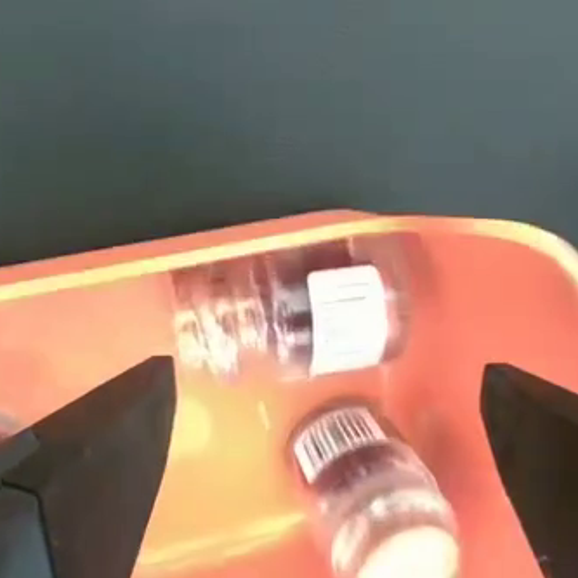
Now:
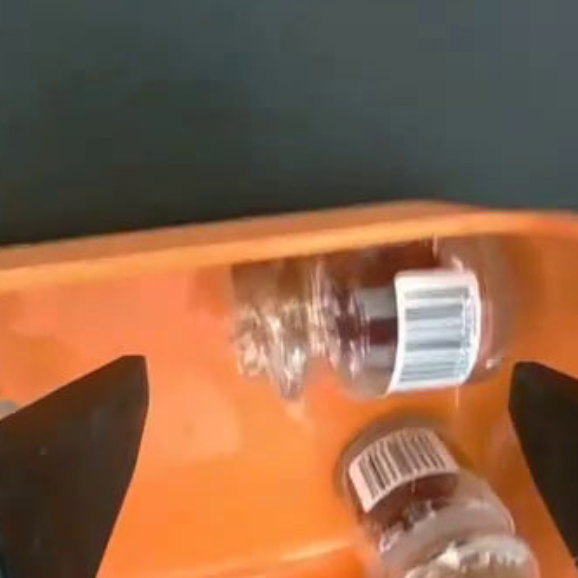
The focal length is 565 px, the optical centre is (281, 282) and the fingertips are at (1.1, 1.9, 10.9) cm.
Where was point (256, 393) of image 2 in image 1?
[202, 383]
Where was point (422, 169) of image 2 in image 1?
[339, 181]
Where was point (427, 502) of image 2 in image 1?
[361, 468]
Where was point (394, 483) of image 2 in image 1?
[332, 454]
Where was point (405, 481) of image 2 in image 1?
[341, 452]
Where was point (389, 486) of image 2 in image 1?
[327, 457]
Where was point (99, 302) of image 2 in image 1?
[60, 312]
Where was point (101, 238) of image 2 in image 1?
[60, 256]
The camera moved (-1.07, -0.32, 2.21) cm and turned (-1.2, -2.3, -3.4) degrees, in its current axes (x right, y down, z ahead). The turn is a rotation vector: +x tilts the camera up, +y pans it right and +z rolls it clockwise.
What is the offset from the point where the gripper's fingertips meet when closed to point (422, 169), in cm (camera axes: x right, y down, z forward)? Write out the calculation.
Same point in image 1: (339, 181)
Lens distortion: small
Corrected for the turn = (339, 181) rotated by (1.2, 2.3, 3.4) degrees = (369, 173)
Parallax in x = 369 - 422 = -53 px
Pixels from centre = 369 - 281 = 88 px
Depth = (focal length × move right - pixels from centre × move ahead) / parallax = (565 × (-1.07) - 88 × 2.21) / (-53) = (-604.55 - 194.48) / (-53) = -799.03 / (-53) = 15.1 cm
Right of the camera = (x - centre x) × depth / focal length = (422 - 281) × 15.1 / 565 = 3.8 cm
Down from the camera = (y - centre y) × depth / focal length = (169 - 282) × 15.1 / 565 = -3.0 cm
From the fingertips = (right, down, depth) - fingertips = (3.8, -3.0, 15.1) - (1.1, 1.9, 10.9) = (2.7, -4.9, 4.2) cm
Is that point where the fingertips would close? no
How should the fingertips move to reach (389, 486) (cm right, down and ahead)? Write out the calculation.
Same point in image 1: (327, 457)
Lens distortion: small
Corrected for the turn = (327, 457) rotated by (1.2, 2.3, 3.4) degrees = (339, 448)
Parallax in x = 339 - 389 = -50 px
Pixels from centre = 339 - 281 = 58 px
Depth = (focal length × move right - pixels from centre × move ahead) / parallax = (565 × (-1.07) - 58 × 2.21) / (-50) = (-604.55 - 128.18) / (-50) = -732.73 / (-50) = 14.7 cm
Right of the camera = (x - centre x) × depth / focal length = (389 - 281) × 14.7 / 565 = 2.8 cm
Down from the camera = (y - centre y) × depth / focal length = (486 - 282) × 14.7 / 565 = 5.3 cm
From the fingertips = (right, down, depth) - fingertips = (2.8, 5.3, 14.7) - (1.1, 1.9, 10.9) = (1.7, 3.4, 3.8) cm
Is that point where the fingertips would close? no
